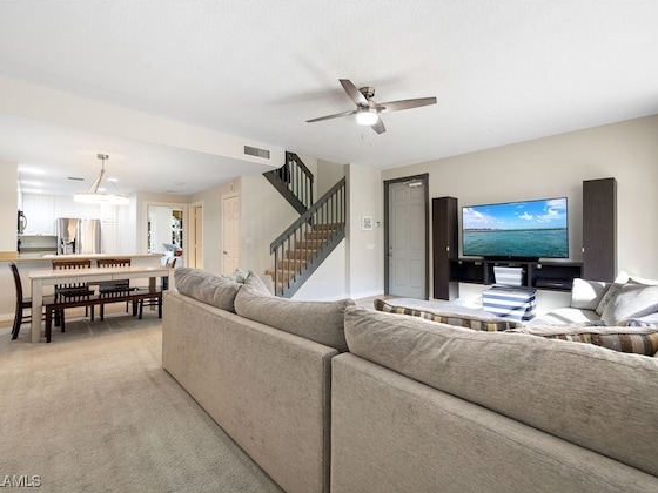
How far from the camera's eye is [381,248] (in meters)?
6.83

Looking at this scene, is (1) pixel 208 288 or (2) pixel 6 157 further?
(2) pixel 6 157

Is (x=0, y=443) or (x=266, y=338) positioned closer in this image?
(x=266, y=338)

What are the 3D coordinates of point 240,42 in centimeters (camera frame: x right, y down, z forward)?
(-69, -159, 249)

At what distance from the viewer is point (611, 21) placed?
2214 mm

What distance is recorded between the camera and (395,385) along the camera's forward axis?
40.2 inches

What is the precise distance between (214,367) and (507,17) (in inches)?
121

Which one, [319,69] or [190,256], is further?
[190,256]

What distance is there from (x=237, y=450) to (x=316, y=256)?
4247 millimetres

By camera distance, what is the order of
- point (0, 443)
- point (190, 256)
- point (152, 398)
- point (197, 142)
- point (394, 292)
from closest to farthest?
1. point (0, 443)
2. point (152, 398)
3. point (197, 142)
4. point (394, 292)
5. point (190, 256)

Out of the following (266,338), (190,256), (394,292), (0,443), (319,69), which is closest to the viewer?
(266,338)

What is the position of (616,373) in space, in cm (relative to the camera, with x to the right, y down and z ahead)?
(63, 28, 68)

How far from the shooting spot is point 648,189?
150 inches

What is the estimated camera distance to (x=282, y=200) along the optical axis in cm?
672

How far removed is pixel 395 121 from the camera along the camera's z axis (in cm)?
406

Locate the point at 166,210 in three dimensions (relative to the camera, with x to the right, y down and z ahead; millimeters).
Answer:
(-5148, -1140, 10182)

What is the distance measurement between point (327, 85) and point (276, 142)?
2011 millimetres

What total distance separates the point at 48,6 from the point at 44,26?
10.7 inches

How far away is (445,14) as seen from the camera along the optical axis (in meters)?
2.17

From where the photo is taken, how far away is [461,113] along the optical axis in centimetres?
379

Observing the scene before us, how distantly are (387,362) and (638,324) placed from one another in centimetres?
131

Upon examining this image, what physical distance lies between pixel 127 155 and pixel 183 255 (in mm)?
4426

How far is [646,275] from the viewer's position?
3811mm
